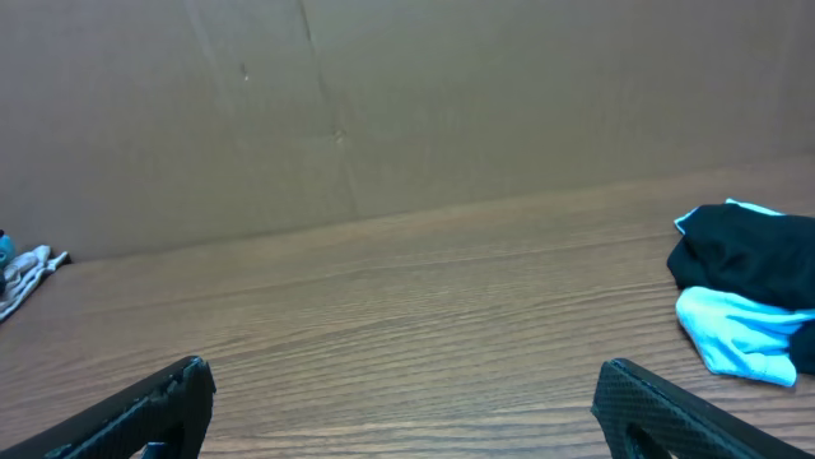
How far must I translate sideways so my jaws align with the dark fabric at (743, 254)?
Answer: Just about 27.9 cm right.
Does the TCP fall short of the cloth at (740, 329) after 10 cm along its heading?
Answer: Yes.
Give the lateral move that would center the gripper on the cloth at (740, 329).
Answer: Roughly 24.0 cm right.
Along the line the hand is pointing, how far ahead of the fingertips does the dark fabric at (743, 254) lie?
Answer: The dark fabric at (743, 254): 22.9 cm.
